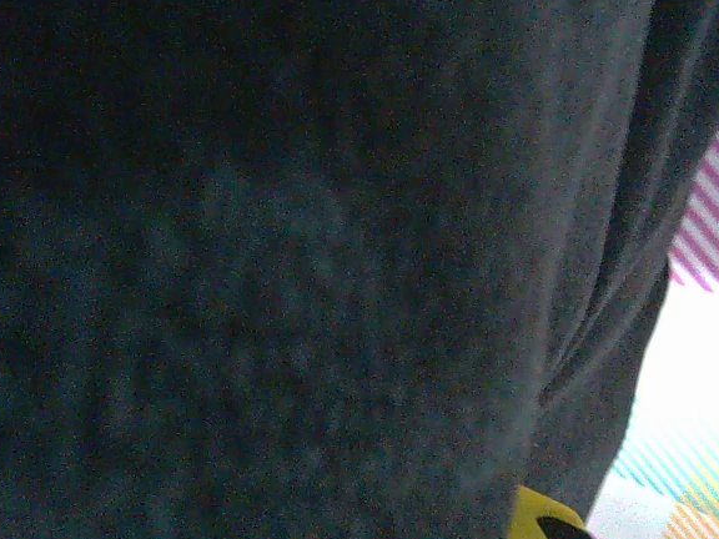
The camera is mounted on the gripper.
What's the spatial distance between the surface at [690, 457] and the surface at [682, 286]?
~0.131m.

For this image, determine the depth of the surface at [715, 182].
~0.234m.

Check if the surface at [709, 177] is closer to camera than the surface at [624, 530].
Yes.

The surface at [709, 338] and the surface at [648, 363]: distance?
~0.040m.

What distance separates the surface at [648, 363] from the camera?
~0.302m.

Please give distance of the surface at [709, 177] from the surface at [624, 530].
~0.300m.

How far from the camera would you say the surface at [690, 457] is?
~0.318m.

